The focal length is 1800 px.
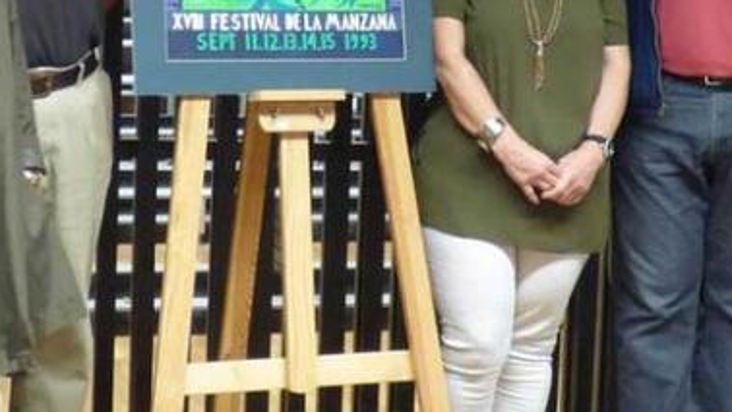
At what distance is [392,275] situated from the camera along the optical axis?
171 inches

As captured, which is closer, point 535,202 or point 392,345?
point 535,202

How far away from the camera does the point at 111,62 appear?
389 centimetres

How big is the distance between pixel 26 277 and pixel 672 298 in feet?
4.52

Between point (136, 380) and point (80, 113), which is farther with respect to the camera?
point (136, 380)

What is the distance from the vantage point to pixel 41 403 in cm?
336

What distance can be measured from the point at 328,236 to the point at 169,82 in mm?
1053

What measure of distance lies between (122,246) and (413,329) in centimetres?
252

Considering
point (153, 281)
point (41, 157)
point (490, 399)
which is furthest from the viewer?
point (153, 281)

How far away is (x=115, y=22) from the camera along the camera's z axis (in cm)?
381

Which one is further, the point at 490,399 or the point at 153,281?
the point at 153,281

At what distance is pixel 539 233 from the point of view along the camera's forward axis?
11.2ft

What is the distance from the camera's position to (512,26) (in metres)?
3.41

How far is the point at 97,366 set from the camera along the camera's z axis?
4112 mm

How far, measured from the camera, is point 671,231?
3587 mm

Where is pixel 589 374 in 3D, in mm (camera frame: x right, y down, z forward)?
(525, 395, 4275)

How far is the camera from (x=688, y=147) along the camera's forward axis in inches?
139

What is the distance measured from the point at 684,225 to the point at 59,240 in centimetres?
130

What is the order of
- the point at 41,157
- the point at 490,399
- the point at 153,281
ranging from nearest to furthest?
1. the point at 41,157
2. the point at 490,399
3. the point at 153,281

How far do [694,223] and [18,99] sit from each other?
4.65 feet

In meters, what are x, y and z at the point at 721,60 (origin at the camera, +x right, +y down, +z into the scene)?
(0.69, -0.28, 3.50)

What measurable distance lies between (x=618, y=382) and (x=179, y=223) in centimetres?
111

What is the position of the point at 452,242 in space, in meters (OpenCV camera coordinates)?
(0.16, 0.07, 3.42)
